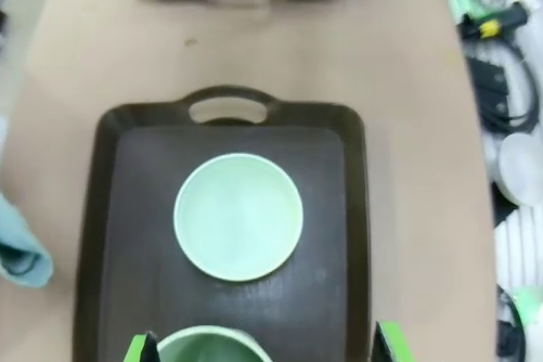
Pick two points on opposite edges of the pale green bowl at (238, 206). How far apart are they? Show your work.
Actual size ≈ 11.2 cm
Edges: (175, 226), (302, 208)
Apparent size = √((302 - 175)² + (226 - 208)²) = 128 px
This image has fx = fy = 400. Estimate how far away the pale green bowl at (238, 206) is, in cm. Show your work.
Distance = focal length · actual size / apparent size = 400 · 11.2 / 128 = 35.0 cm
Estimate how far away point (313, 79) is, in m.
0.436
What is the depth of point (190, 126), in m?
0.426
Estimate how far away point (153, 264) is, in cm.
39.4
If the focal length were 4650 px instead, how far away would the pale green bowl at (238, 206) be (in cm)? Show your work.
Distance = focal length · actual size / apparent size = 4650 · 11.2 / 128 = 406.9 cm
